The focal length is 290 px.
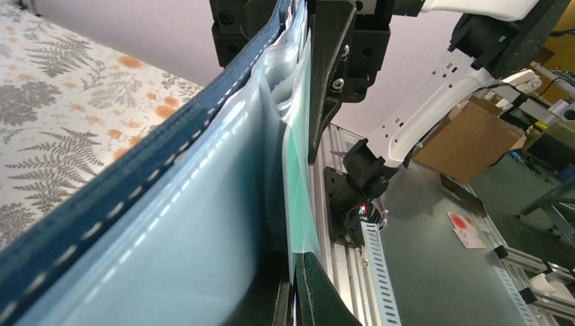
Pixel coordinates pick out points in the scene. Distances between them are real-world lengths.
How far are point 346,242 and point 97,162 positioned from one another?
1.387 feet

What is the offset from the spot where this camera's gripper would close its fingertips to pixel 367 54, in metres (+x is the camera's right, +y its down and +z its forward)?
(0.046, -0.099, 0.080)

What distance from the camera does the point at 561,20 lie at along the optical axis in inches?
13.94

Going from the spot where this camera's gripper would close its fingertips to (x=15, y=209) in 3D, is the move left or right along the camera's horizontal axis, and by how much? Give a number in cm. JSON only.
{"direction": "left", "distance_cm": 32.0}

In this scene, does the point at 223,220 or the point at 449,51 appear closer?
the point at 223,220

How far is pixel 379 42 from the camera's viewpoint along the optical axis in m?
0.169

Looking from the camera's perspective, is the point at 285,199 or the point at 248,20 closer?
the point at 285,199

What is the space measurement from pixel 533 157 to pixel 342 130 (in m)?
4.660

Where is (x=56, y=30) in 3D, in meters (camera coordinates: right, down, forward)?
(-0.481, -0.271, 0.601)

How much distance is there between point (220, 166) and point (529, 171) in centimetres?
539.3

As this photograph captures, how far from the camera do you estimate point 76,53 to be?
1.903 feet

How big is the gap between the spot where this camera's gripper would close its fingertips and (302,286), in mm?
26

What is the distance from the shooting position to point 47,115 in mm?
448

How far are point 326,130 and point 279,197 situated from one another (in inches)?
29.21

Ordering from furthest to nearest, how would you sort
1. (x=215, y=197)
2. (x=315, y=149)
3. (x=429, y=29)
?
(x=429, y=29) → (x=315, y=149) → (x=215, y=197)

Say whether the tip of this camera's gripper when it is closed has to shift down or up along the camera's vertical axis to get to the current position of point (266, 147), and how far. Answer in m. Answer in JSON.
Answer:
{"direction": "up", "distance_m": 0.038}

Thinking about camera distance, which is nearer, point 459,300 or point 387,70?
point 459,300

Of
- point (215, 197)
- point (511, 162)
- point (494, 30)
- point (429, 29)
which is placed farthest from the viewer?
point (511, 162)

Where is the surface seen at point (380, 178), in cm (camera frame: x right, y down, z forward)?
(15.8, 2.8, 50.4)

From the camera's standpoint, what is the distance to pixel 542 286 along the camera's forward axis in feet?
2.261

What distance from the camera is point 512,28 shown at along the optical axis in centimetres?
35.6

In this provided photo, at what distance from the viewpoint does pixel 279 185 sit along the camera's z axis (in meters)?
0.081

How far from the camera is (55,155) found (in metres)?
0.407

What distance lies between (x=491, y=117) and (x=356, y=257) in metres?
0.612

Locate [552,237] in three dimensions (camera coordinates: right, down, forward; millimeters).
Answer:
(2668, 759, 2939)

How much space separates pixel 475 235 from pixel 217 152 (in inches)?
34.60

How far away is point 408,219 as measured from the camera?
26.72 inches
